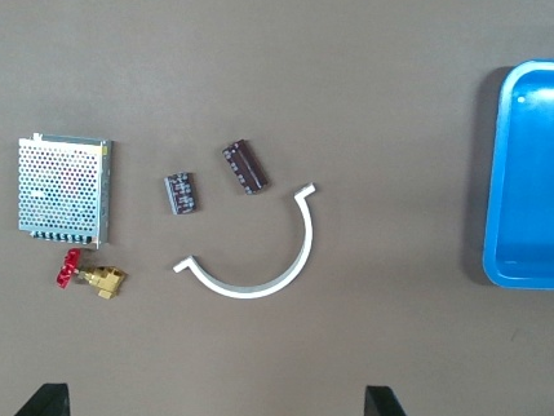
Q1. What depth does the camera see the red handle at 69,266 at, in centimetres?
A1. About 59.5 centimetres.

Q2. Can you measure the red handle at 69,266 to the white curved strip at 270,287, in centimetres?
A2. About 24.8 centimetres.

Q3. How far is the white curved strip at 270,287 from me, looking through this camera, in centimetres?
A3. About 61.7 centimetres.

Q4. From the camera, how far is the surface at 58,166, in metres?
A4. About 0.574 metres.

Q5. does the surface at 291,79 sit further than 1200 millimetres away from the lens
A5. Nope.

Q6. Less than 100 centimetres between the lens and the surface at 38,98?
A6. Yep.

